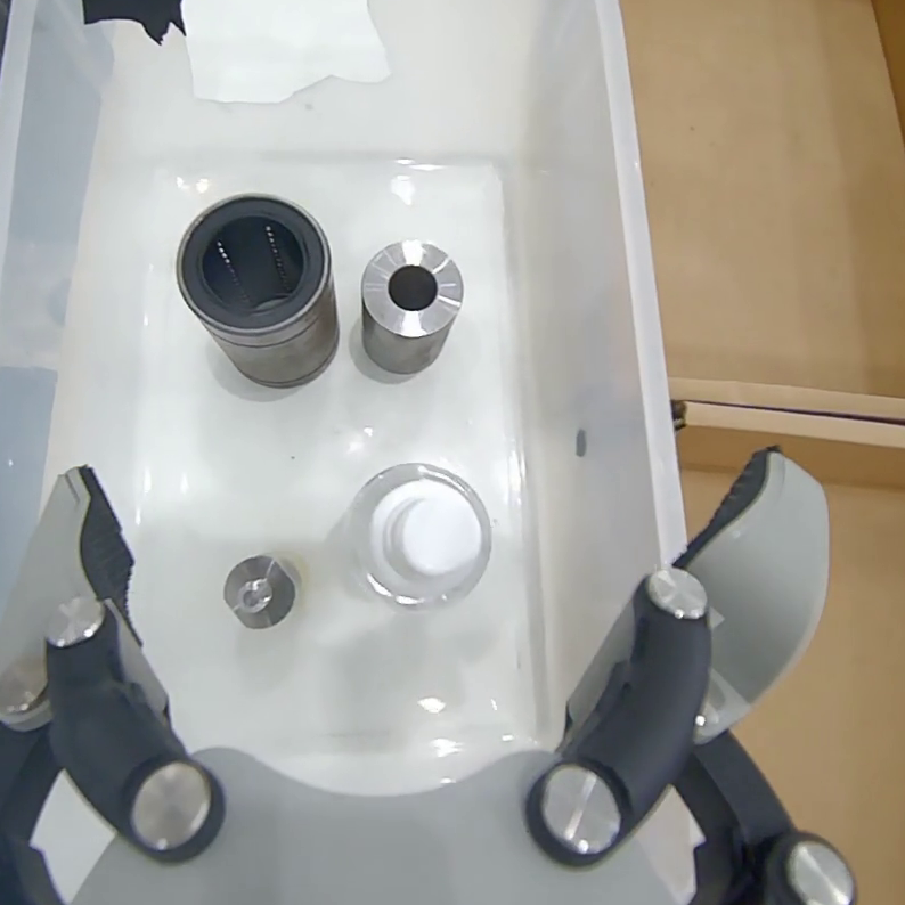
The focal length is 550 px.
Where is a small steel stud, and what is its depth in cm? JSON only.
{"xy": [258, 586], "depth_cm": 18.6}
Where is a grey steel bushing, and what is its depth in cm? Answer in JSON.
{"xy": [413, 302], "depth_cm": 21.4}
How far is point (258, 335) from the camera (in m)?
0.180
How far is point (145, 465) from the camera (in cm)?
23.9
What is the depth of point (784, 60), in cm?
28.6
